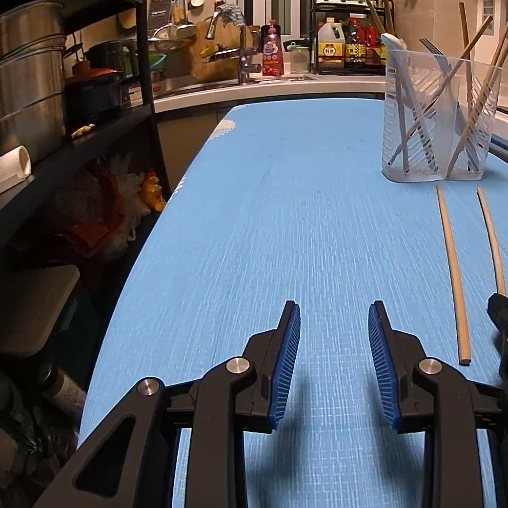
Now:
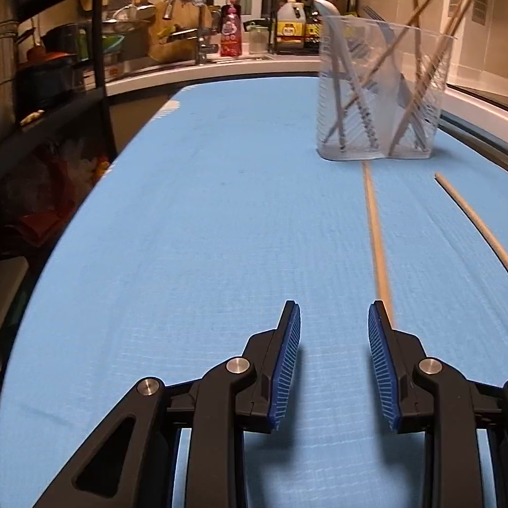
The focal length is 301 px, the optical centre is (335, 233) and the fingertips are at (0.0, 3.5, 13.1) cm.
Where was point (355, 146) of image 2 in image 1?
[419, 169]
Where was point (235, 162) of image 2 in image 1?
[308, 183]
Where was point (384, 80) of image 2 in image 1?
[442, 108]
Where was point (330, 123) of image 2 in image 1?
[395, 148]
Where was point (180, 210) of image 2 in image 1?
[266, 227]
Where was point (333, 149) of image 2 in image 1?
[398, 172]
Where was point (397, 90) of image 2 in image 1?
[454, 117]
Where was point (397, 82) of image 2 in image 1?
[454, 110]
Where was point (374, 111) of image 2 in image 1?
[434, 138]
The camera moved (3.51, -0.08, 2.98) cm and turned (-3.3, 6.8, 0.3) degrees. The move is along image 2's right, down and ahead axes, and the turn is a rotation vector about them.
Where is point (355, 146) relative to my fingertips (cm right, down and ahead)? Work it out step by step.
Match in image 1: (419, 169)
Lens distortion: too large to triangulate
Estimated depth ~ 32.2 cm
Right of the camera ~ 2.2 cm
Down from the camera ~ -9.7 cm
Offset = (right, down, depth) - fingertips = (2.2, -9.7, 32.2) - (0.0, 3.5, 13.1) = (2.2, -13.2, 19.1) cm
If I closed now, would that point be between the fingertips? no
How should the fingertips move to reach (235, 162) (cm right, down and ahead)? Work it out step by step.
Match in image 1: (308, 183)
Lens distortion: too large to triangulate
Estimated depth ~ 30.0 cm
Right of the camera ~ -10.6 cm
Down from the camera ~ -7.5 cm
Offset = (right, down, depth) - fingertips = (-10.6, -7.5, 30.0) - (0.0, 3.5, 13.1) = (-10.6, -11.0, 16.9) cm
If I closed now, would that point be between the fingertips? no
